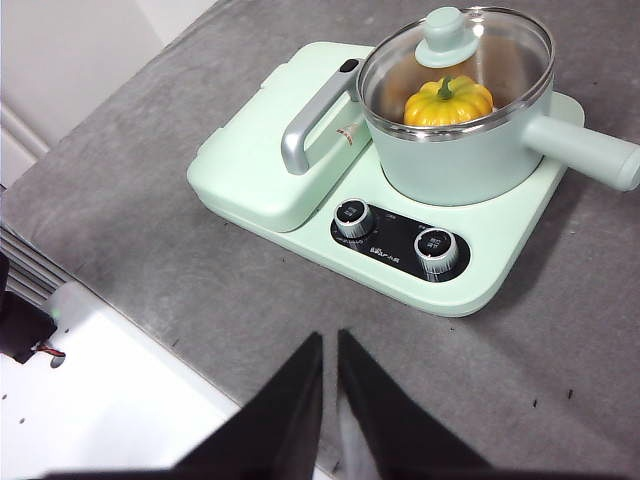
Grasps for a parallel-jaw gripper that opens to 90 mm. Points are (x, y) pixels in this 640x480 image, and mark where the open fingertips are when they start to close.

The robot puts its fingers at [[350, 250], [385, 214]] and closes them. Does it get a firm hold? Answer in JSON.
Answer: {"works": false, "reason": "slips"}

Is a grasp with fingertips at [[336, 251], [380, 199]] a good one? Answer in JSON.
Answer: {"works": false, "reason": "blocked"}

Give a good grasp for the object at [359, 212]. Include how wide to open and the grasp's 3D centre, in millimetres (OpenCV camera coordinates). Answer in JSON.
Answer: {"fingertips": [[337, 240], [373, 207]], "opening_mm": 48, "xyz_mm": [26, -14, 418]}

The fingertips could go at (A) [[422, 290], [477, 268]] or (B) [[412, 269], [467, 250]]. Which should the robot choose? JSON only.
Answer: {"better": "B", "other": "misses"}

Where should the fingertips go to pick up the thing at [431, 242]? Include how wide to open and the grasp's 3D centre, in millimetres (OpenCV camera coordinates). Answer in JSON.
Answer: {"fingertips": [[404, 260], [472, 246]], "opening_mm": 55, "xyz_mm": [91, 13, 372]}

